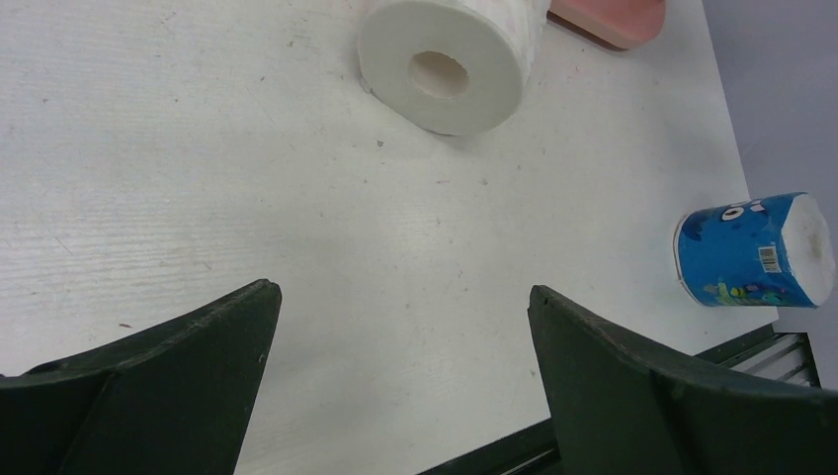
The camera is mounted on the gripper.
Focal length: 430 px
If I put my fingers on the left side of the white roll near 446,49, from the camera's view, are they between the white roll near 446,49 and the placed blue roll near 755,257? no
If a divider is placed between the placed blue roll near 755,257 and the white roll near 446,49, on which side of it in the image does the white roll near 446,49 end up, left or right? left
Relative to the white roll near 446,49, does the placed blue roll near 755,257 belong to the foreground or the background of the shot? the background
